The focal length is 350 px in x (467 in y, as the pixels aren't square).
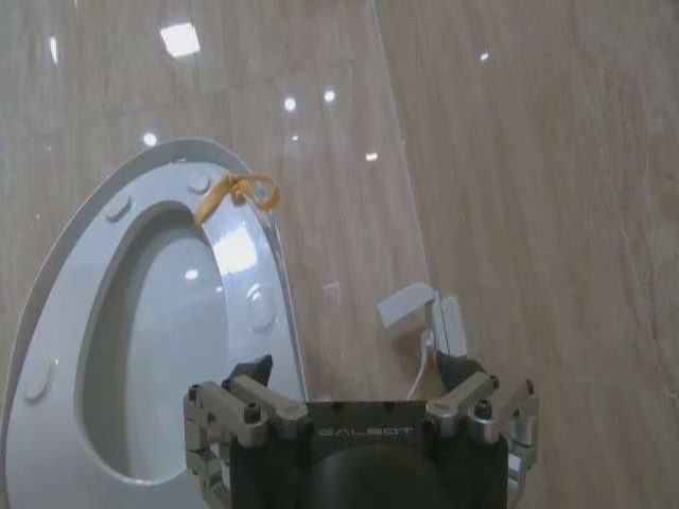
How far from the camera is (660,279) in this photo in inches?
9.26

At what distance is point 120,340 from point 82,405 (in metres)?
0.087

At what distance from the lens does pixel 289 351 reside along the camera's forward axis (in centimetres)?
41.3

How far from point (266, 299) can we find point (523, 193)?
0.318 metres

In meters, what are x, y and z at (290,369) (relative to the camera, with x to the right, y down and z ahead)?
(-0.059, 0.097, 0.408)

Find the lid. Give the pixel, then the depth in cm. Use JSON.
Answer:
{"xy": [64, 318], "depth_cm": 48.1}

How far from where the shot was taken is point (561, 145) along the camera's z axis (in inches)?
12.19

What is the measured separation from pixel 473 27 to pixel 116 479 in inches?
23.39

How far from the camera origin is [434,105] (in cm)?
59.9

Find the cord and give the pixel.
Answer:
(243,191)

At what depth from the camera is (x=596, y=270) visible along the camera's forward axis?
29.0cm

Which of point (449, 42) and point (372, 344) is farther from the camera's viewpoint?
point (372, 344)

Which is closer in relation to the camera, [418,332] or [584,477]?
[584,477]

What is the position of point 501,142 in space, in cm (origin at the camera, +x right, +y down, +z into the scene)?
(19.3, -10.6, 40.8)

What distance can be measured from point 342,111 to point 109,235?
0.547 m

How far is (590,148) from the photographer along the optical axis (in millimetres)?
278

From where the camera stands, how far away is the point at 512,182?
396 millimetres

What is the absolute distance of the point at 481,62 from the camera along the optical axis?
0.425 metres
